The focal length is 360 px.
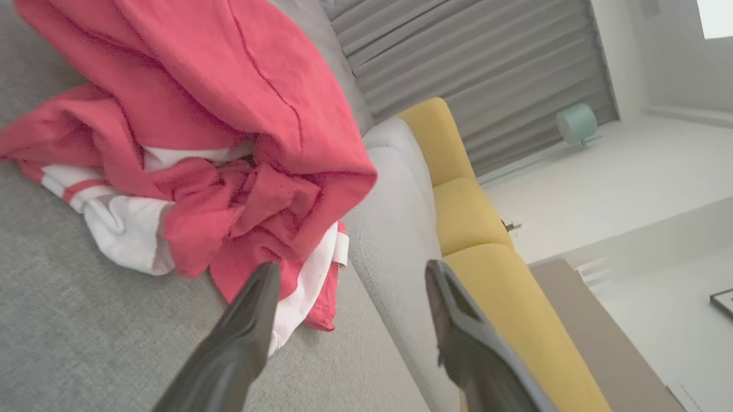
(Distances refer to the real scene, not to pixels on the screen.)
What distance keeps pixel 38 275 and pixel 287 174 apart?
113 millimetres

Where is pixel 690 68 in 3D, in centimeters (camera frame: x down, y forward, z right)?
(-102.1, 279.5, 240.5)

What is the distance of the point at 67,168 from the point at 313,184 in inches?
4.26

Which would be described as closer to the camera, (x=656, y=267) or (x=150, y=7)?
(x=150, y=7)

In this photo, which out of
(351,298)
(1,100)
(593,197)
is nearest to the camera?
(1,100)

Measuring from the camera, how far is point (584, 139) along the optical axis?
309.9cm

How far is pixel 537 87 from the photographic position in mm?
3477

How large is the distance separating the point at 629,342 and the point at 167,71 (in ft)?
5.20

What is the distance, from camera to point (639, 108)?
3.33 m

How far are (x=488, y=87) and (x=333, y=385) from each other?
366.8cm

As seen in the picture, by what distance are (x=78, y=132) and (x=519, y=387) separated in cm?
16.9

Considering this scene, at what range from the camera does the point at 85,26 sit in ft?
0.47

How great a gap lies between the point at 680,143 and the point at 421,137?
68.14 inches

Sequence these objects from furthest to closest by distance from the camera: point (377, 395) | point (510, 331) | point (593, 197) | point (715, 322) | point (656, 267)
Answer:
point (593, 197) > point (656, 267) > point (715, 322) > point (510, 331) > point (377, 395)

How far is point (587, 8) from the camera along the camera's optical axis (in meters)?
3.25

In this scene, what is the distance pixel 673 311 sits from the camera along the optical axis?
1.60 m

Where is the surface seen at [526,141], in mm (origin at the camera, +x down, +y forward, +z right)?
(-618, 3637, 1549)

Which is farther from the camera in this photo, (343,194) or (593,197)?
(593,197)

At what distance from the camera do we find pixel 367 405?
0.30 metres

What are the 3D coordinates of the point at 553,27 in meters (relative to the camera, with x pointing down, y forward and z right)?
(-1.535, 3.320, 1.615)

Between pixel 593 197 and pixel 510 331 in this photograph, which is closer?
pixel 510 331

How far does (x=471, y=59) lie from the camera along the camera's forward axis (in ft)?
11.40

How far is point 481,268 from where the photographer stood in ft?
5.02
